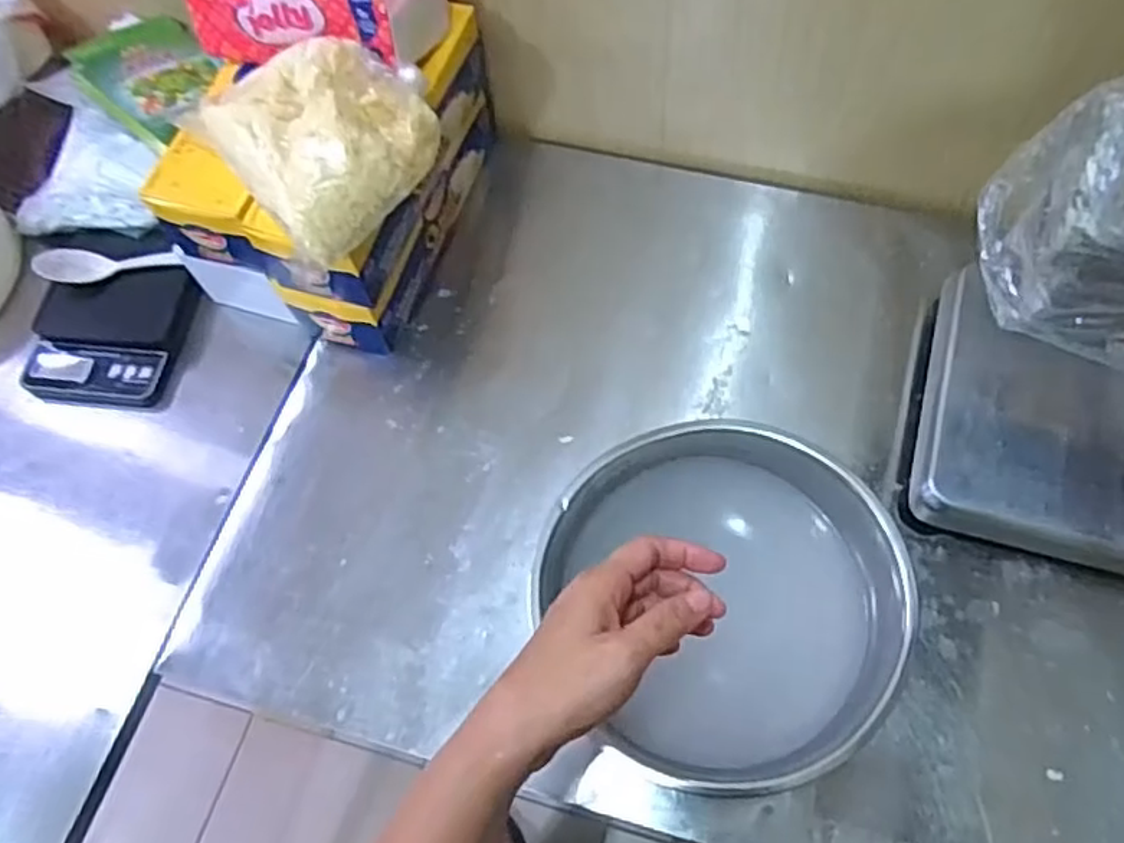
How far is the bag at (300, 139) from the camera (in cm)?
62.3
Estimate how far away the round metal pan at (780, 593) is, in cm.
62.1
